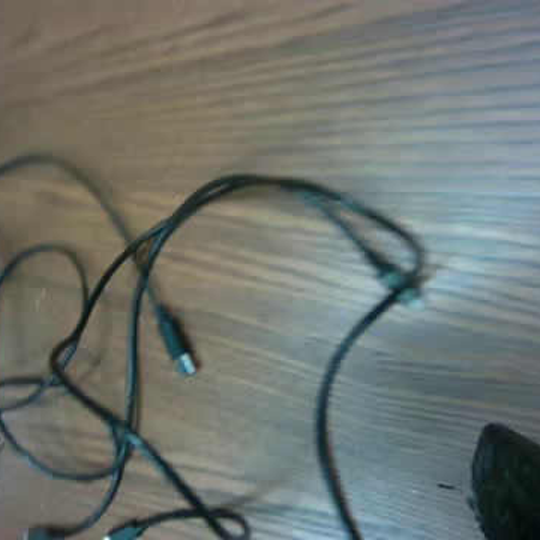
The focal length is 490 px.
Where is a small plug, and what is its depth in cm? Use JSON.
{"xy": [173, 335], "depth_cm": 31.2}
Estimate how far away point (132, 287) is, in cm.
33.6
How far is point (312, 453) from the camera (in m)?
0.279
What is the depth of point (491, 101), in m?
0.244
